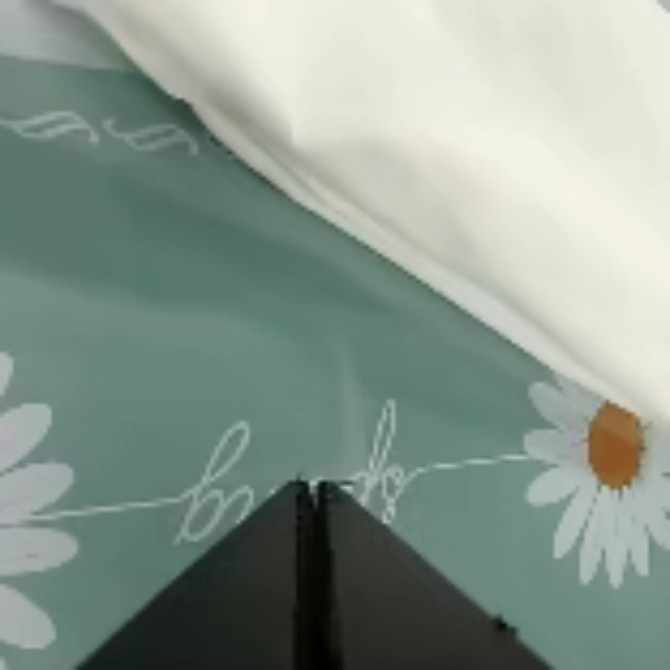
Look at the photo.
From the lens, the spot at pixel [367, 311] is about 37 centimeters away.
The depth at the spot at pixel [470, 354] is 40 centimeters.
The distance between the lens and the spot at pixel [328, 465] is 36 centimeters.
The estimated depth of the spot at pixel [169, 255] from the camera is 33 centimeters.
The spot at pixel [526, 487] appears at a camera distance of 41 centimeters.
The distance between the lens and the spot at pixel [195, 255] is 33 centimeters.
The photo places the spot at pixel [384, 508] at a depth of 37 centimeters.
